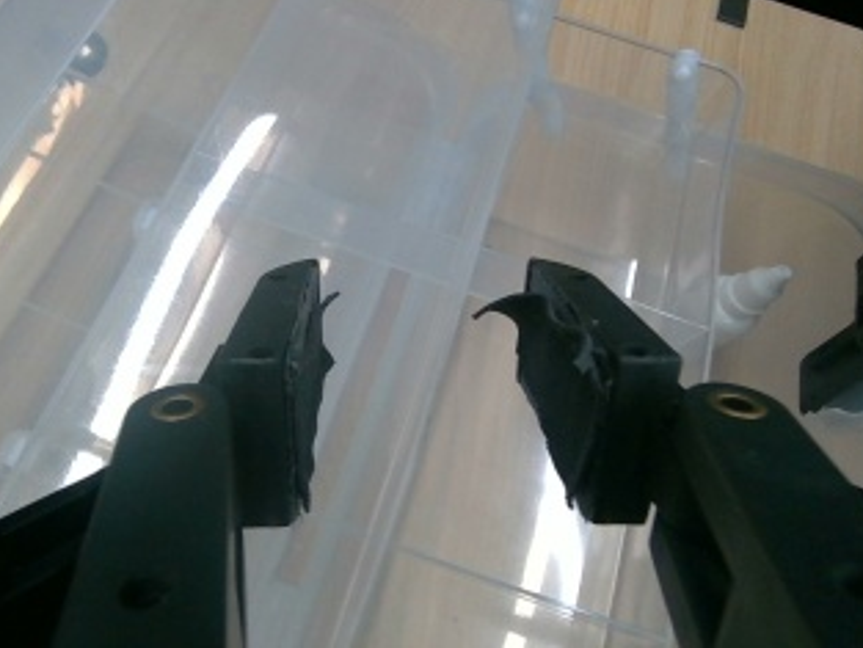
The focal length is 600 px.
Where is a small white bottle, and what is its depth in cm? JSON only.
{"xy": [751, 290], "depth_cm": 26.1}
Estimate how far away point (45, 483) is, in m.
0.276
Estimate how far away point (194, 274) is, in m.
0.321
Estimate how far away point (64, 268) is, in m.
0.315
